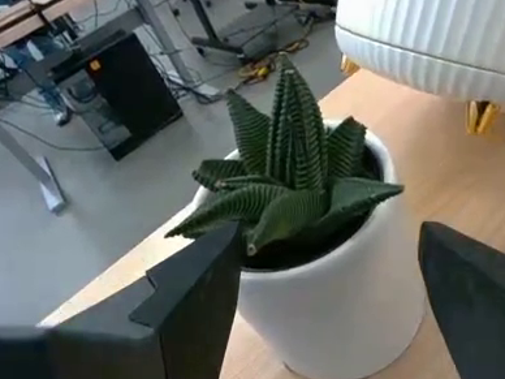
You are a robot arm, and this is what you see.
Sliding the pot at (333, 310) over to the green plant at (293, 189) would move it in the image in this vertical direction: up.
To be in the horizontal centre of the wrist-camera image, the pot at (333, 310) would need to be nudged to the left.
